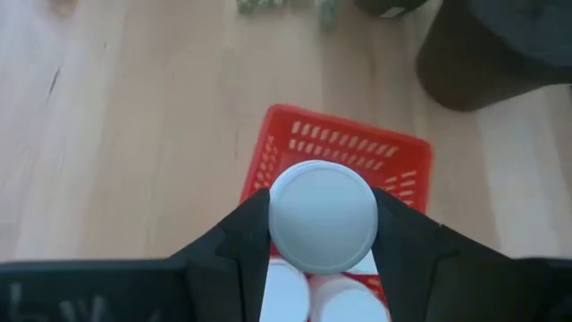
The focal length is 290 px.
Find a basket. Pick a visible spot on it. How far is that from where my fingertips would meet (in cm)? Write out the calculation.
Where the fingertips would meet: at (313, 210), depth ≈ 10.9 cm
Basket: at (302, 135), depth ≈ 21.5 cm
Forward = object depth − fingertip depth = 21.5 − 10.9 = 10.6 cm
Right of the fingertips ≈ 0.2 cm
Down from the fingertips ≈ -3.7 cm
Total distance = √(forward² + right² + down²) = √(10.6² + 0.2² + (-3.7)²) = 11.2 cm
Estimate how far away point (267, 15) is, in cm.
28.3
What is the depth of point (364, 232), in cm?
9.1
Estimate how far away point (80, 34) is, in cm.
26.8
